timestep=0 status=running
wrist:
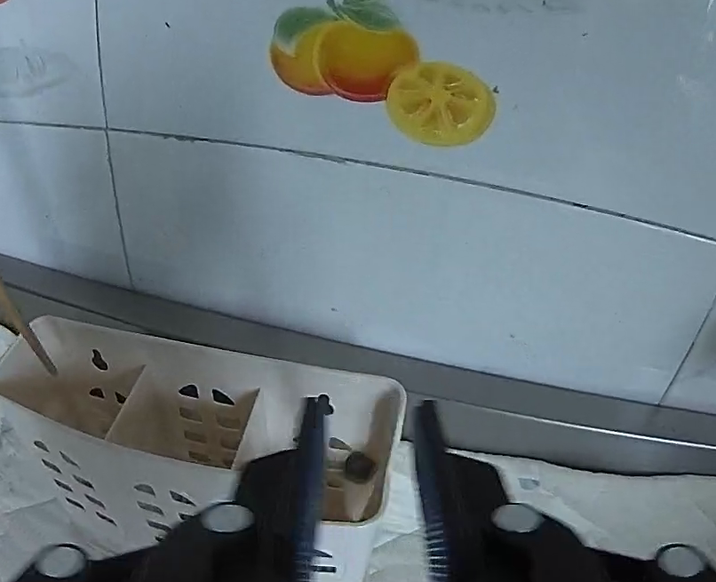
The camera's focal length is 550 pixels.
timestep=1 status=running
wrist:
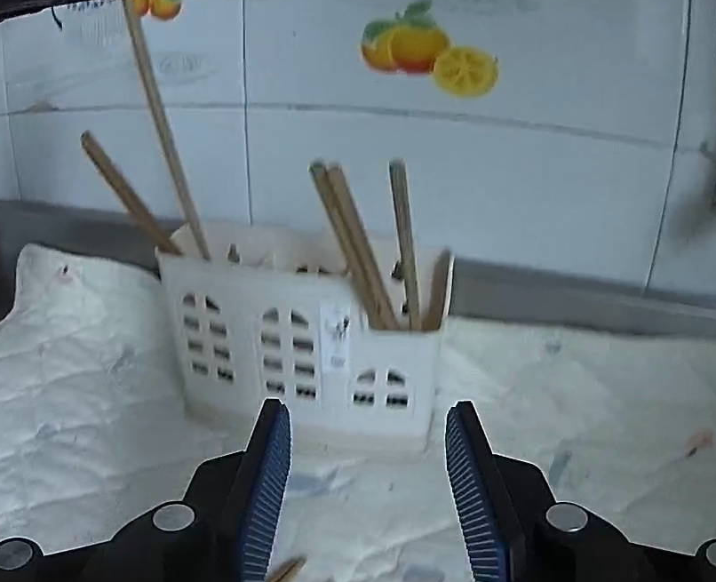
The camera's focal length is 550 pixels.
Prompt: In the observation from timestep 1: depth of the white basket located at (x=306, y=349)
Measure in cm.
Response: 34.9 centimetres, roughly.

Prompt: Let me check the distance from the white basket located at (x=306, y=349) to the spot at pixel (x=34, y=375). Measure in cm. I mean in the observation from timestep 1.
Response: Just about 29.3 centimetres.

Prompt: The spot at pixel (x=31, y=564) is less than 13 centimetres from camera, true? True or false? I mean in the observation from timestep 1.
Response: True

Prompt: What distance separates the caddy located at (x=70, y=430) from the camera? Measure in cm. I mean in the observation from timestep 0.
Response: Somewhere near 20.7 centimetres.

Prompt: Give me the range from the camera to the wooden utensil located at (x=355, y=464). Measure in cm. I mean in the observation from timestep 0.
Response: About 25.3 centimetres.

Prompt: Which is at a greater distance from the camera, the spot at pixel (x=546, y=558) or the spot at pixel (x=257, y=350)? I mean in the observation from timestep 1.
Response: I think the spot at pixel (x=257, y=350).

